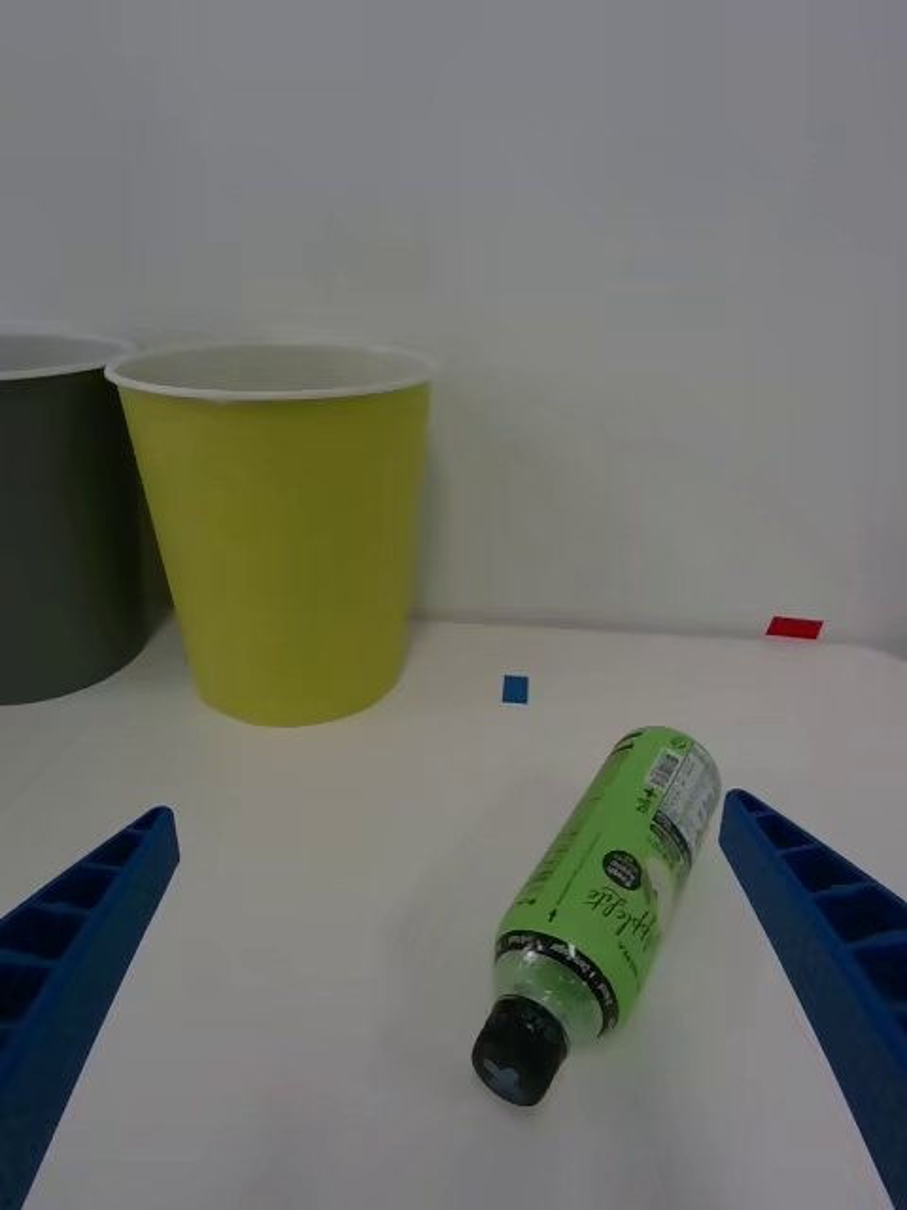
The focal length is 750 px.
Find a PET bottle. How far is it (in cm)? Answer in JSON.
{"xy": [615, 891], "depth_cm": 31.1}
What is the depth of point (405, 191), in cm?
50.1
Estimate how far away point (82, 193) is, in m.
0.516
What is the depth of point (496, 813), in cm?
43.7
